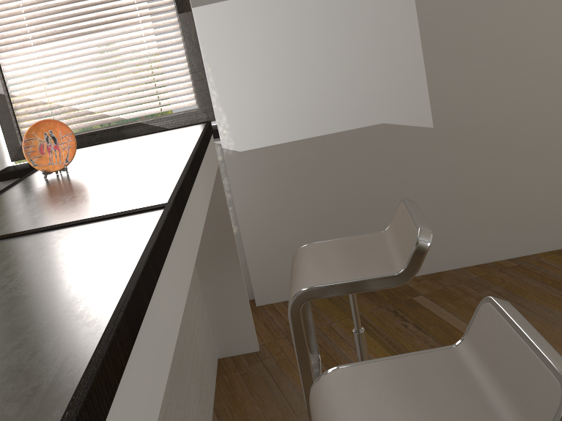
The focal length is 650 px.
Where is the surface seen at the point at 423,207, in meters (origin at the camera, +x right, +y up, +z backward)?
(0.77, 0.02, -3.56)

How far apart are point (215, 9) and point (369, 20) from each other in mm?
774

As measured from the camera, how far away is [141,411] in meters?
0.88

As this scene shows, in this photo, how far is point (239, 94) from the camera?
11.0 feet

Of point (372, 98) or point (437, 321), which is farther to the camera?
point (372, 98)

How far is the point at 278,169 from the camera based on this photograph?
346 cm

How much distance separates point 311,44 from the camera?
3.30 metres

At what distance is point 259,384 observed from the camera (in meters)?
2.84

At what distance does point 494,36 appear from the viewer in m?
3.34

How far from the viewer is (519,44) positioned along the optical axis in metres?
3.36

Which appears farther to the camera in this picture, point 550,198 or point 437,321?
point 550,198

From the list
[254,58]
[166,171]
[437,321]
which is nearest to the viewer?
[166,171]

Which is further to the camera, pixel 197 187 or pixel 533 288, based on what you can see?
pixel 533 288

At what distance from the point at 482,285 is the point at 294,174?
1130 mm

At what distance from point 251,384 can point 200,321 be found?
0.36 meters

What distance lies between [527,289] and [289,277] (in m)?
1.23

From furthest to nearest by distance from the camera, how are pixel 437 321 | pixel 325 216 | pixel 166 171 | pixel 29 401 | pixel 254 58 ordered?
1. pixel 325 216
2. pixel 254 58
3. pixel 437 321
4. pixel 166 171
5. pixel 29 401

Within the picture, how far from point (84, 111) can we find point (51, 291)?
2.81 m

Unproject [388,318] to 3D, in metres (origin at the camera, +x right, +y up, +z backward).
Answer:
(0.53, -0.53, -3.23)

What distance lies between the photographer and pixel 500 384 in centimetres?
120

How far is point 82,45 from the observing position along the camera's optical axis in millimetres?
3552

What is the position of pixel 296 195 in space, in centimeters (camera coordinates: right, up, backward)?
(8, 8, -351)

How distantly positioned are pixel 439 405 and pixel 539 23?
269 cm
